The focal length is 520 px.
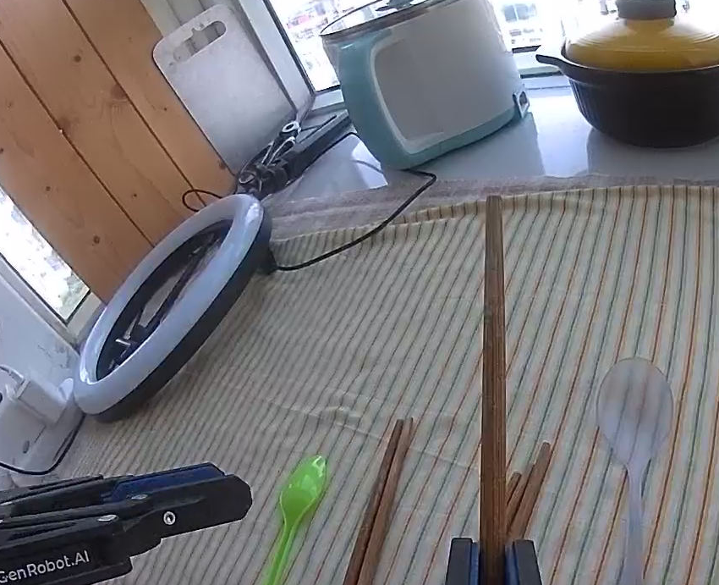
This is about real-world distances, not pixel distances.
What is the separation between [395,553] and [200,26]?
67.8 cm

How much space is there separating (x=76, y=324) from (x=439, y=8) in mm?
513

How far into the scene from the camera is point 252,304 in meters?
0.43

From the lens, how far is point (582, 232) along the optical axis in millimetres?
318

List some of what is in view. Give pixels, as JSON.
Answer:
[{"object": "red-tipped chopstick", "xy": [492, 370]}]

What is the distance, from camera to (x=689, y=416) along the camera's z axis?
197mm

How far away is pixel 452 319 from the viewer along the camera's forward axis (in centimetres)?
31.2

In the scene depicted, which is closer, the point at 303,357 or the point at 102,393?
the point at 303,357

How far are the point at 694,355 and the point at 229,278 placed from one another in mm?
319

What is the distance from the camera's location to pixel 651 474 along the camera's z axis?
0.615 feet

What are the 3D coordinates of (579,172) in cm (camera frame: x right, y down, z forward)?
(16.5, -10.1, 37.8)

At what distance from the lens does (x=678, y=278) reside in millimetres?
257

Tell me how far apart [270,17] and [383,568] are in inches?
28.62

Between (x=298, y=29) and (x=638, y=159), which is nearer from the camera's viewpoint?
(x=638, y=159)

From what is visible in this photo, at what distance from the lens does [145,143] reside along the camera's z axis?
0.58 m

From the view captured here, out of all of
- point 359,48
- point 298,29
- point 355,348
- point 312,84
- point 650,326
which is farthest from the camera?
point 312,84

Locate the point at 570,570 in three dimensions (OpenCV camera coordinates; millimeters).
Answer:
(83, 111, 176)

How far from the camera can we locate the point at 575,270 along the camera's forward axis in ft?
0.97
